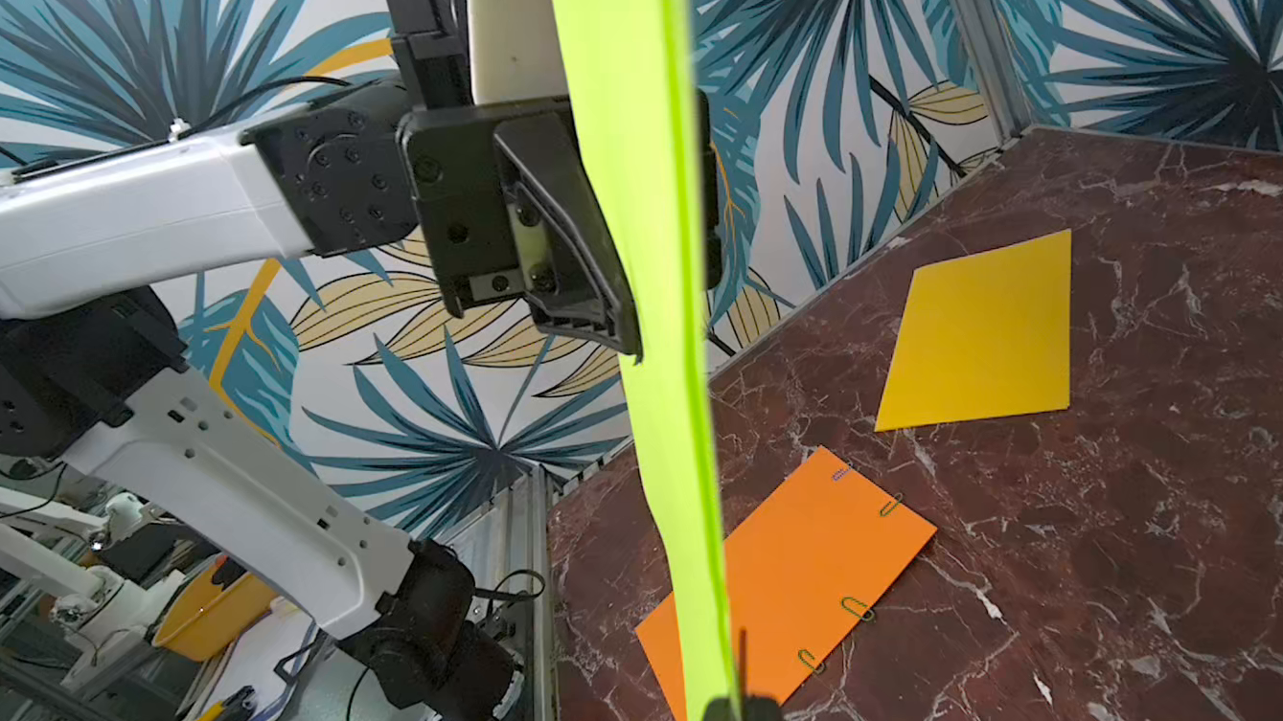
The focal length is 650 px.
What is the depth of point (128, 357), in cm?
36.9
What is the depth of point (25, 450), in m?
0.343
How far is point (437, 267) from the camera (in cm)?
21.8
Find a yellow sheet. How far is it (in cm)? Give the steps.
Position in the image: (986, 345)
Edge pixels: (897, 340), (1068, 319)
Size in the image = √((1068 - 897)² + (340 - 319)²) = 172 px
Real size ≈ 14.4 cm
Depth = focal length · real size / size in the image = 650 · 14.4 / 172 = 54.4 cm
